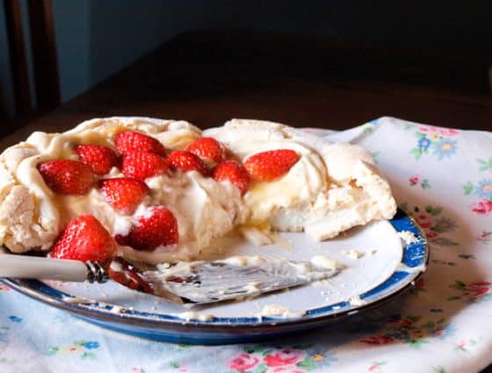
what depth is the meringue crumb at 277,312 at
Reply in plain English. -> The meringue crumb at 277,312 lies at roughly 729 mm from the camera.
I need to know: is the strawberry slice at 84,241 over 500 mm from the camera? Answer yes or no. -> yes
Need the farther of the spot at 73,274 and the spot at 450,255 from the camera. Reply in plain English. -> Comparing the spot at 450,255 and the spot at 73,274, the more distant object is the spot at 450,255.
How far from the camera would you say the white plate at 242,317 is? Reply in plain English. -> The distance from the camera to the white plate at 242,317 is 716 mm.
